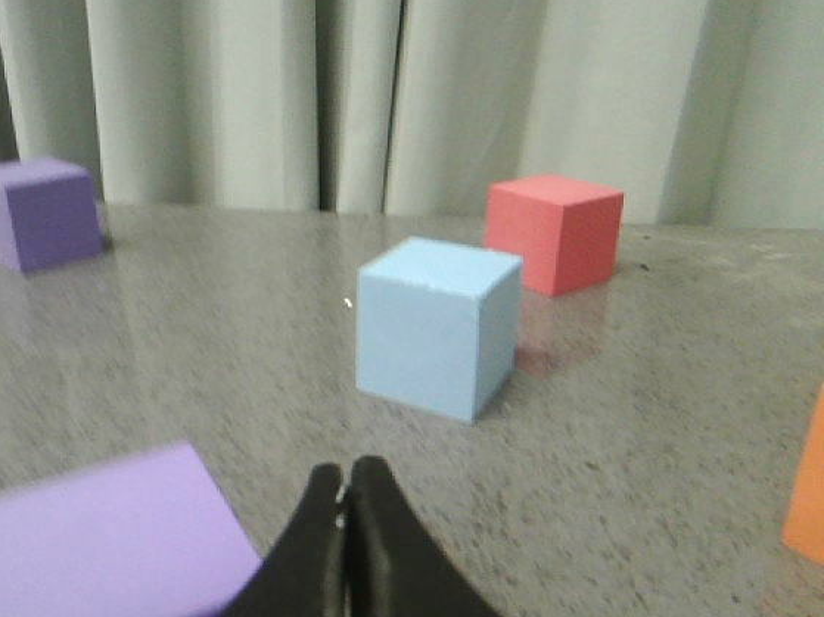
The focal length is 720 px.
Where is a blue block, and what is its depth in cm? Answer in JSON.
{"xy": [438, 304], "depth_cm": 31.6}
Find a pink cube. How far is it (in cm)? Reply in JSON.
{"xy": [553, 220], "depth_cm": 44.6}
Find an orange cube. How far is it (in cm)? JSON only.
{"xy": [802, 533], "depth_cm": 24.9}
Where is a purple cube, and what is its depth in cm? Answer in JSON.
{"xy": [92, 570], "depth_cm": 16.1}
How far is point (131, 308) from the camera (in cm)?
44.1
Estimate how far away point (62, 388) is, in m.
0.35
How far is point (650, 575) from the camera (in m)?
0.24
